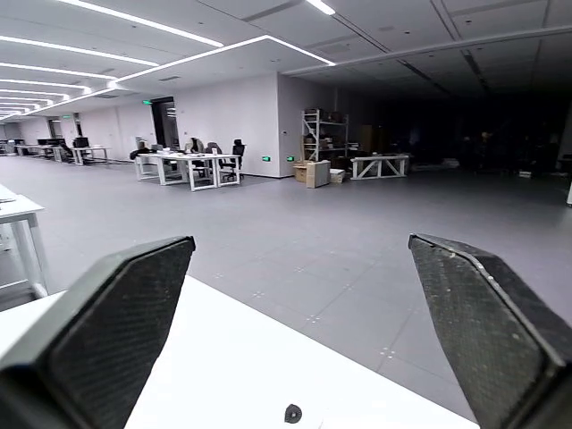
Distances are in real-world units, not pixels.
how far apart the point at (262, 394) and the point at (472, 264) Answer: 44.0 centimeters
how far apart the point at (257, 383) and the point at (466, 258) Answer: 45.4 centimeters
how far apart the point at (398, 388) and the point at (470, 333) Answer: 43.3 centimeters
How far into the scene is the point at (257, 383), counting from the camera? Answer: 43.9 centimeters
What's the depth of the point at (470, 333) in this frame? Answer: 6.8 centimeters
